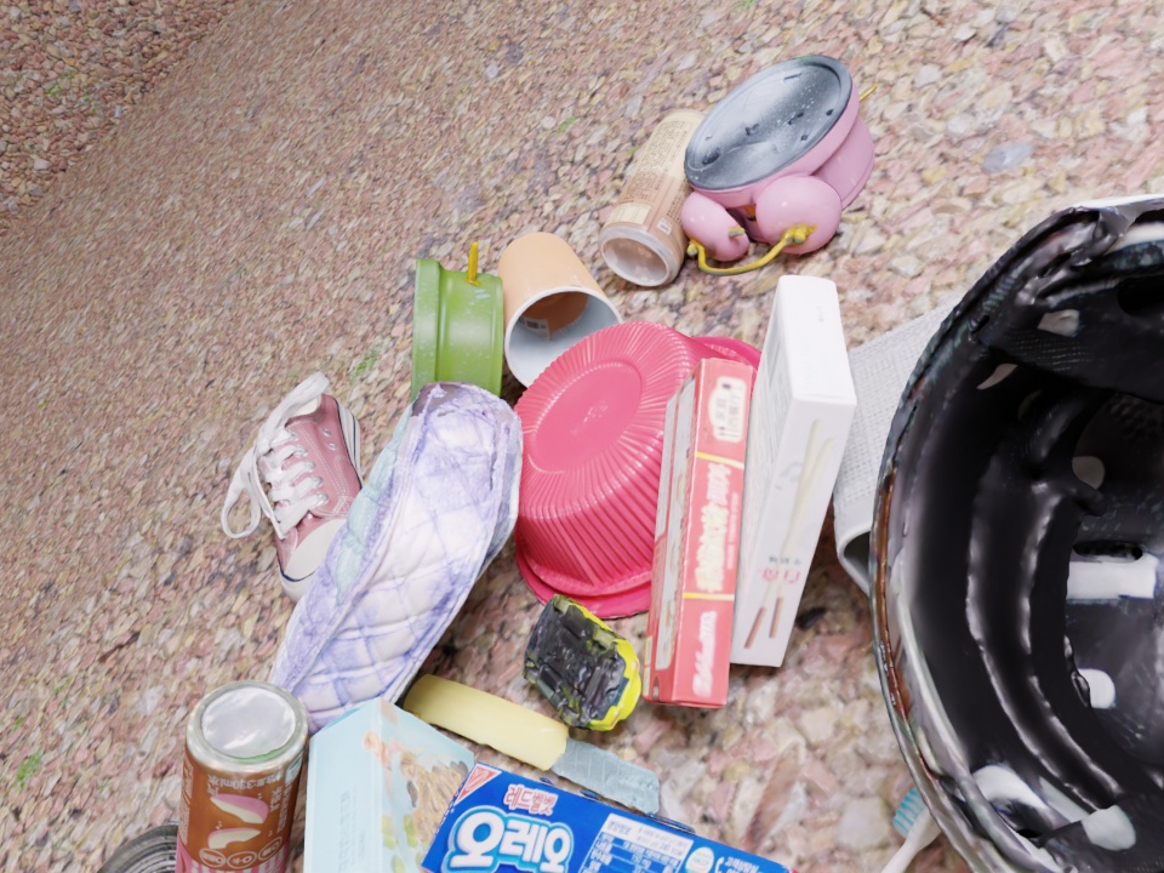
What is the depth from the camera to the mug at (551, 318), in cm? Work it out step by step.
Opposite edges: (504, 248), (573, 345)
Actual size across the line of sight ~ 8.1 cm
Size in the image = sqrt((573 - 504)**2 + (345 - 248)**2) = 119 px
Focal length ~ 1110 px
Distance from the camera = focal length * actual size / size in the image = 1110 * 8.1 / 119 = 75.6 cm
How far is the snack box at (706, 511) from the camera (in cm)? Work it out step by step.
Opposite edges: (713, 359), (682, 705)
Actual size across the line of sight ~ 16.1 cm
Size in the image = sqrt((713 - 682)**2 + (705 - 359)**2) = 347 px
Distance from the camera = focal length * actual size / size in the image = 1110 * 16.1 / 347 = 51.5 cm
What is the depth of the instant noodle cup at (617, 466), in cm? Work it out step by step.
Opposite edges: (664, 325), (541, 601)
Actual size across the line of sight ~ 17.1 cm
Size in the image = sqrt((664 - 541)**2 + (601 - 325)**2) = 302 px
Distance from the camera = focal length * actual size / size in the image = 1110 * 17.1 / 302 = 62.9 cm
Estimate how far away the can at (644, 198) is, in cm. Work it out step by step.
Opposite edges: (671, 112), (648, 288)
Actual size across the line of sight ~ 12.1 cm
Size in the image = sqrt((671 - 648)**2 + (288 - 112)**2) = 177 px
Distance from the camera = focal length * actual size / size in the image = 1110 * 12.1 / 177 = 75.9 cm
